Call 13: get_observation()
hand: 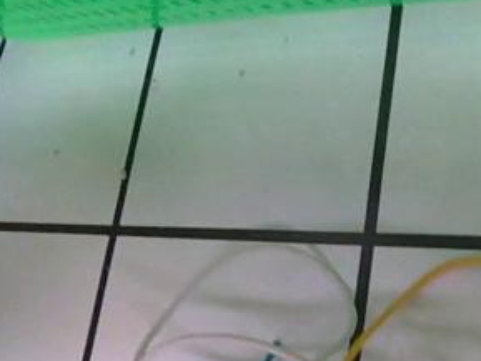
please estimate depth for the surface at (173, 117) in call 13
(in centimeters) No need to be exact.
24
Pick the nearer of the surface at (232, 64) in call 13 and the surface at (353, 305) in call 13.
surface at (353, 305) in call 13
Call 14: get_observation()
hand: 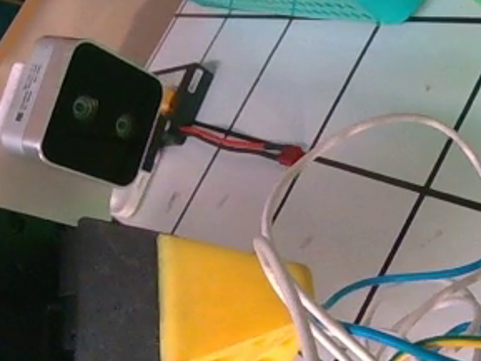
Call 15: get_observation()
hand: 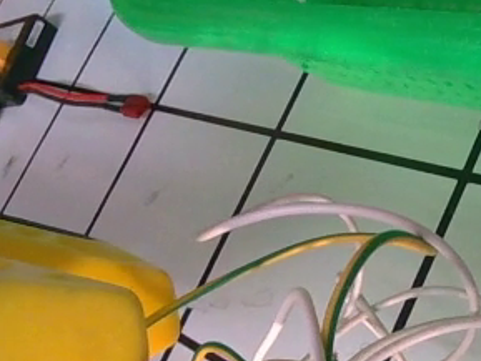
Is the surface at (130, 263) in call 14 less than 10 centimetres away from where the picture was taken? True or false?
False.
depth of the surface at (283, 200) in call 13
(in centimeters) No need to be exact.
20
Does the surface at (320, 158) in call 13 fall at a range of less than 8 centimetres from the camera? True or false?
False.
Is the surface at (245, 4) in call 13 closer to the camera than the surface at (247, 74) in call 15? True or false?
True.
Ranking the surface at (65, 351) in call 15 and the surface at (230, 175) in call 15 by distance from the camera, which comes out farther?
surface at (230, 175) in call 15
